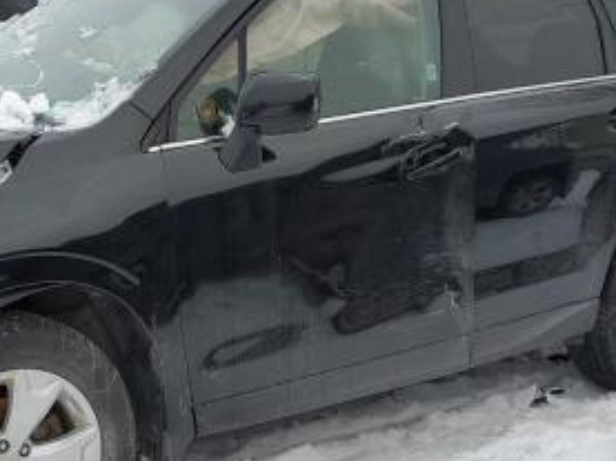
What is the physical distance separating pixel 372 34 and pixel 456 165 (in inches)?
21.5

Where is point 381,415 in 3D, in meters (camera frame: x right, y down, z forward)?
(0.30, 0.77, 4.45)

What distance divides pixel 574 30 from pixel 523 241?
96 cm

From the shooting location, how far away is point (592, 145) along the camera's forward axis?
4340 millimetres

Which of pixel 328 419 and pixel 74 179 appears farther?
pixel 328 419

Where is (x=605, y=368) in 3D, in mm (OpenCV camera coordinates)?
(1247, 584, 4631)

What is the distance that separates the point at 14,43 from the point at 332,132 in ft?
4.48

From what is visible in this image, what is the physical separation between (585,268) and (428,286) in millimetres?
912

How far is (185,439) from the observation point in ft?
10.6

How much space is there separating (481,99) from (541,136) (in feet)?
1.06

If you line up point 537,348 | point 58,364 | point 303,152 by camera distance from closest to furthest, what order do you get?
point 58,364 → point 303,152 → point 537,348

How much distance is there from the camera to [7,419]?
2.82 metres

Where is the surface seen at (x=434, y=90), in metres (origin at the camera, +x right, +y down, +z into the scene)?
(0.44, -0.49, 3.85)

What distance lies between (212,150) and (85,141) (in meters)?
0.41

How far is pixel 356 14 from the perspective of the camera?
3.73 metres

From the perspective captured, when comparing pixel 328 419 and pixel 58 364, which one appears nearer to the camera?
pixel 58 364

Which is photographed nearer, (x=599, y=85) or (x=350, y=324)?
(x=350, y=324)

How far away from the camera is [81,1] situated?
4078 mm

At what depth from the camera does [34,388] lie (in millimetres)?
2850

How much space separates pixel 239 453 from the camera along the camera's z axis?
13.3 ft

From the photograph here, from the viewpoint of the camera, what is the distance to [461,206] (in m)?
3.86

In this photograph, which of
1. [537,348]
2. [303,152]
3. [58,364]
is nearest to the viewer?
[58,364]

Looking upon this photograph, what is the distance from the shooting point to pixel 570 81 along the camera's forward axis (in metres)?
4.35
